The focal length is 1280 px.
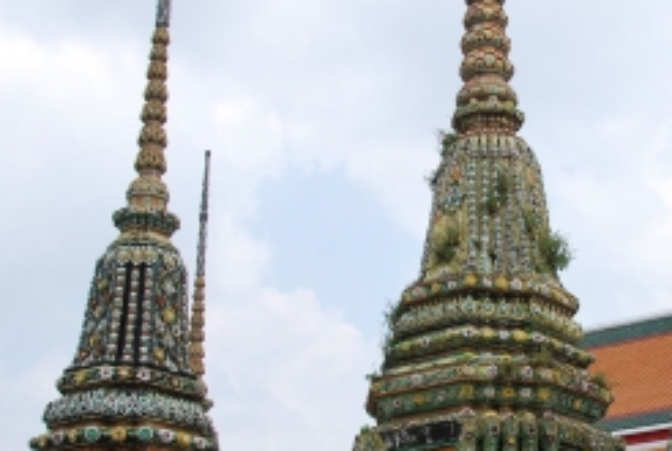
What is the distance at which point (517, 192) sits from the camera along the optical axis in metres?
10.8

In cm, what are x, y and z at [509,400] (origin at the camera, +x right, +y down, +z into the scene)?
(131, 133, 963)

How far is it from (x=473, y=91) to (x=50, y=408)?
473 cm

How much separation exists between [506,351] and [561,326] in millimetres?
637

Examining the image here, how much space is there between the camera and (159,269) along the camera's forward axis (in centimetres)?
898

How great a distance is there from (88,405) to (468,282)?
10.6 feet

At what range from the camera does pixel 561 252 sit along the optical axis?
35.7 ft

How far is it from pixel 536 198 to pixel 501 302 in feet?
4.11

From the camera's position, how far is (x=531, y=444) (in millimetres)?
9452

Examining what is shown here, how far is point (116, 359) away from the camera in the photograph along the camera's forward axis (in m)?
8.69

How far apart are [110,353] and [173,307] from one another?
1.80ft

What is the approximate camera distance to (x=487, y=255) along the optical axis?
1050 cm

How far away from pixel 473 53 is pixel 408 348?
287cm

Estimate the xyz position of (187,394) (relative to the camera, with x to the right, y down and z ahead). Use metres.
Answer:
(-0.99, 1.14, 8.77)

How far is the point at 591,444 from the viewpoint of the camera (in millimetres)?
9932

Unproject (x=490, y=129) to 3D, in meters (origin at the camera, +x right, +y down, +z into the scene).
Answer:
(1.35, -0.84, 11.24)

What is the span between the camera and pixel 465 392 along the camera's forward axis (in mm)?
9619

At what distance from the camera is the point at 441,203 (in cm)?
1102
